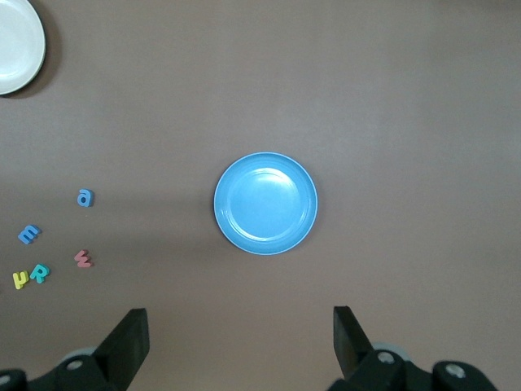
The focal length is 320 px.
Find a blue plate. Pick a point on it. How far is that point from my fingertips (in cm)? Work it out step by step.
Where the fingertips would meet: at (241, 311), depth ≈ 16.4 cm
Blue plate: at (264, 201), depth ≈ 62.0 cm
Ahead = object depth - fingertip depth = 62.0 - 16.4 = 45.6 cm
Right of the fingertips ≈ 1.6 cm
Down from the fingertips ≈ -5.0 cm
Distance = √(ahead² + right² + down²) = √(45.6² + 1.6² + (-5.0)²) = 45.9 cm
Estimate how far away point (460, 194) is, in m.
0.628
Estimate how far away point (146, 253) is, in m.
0.629
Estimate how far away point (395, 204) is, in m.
0.627
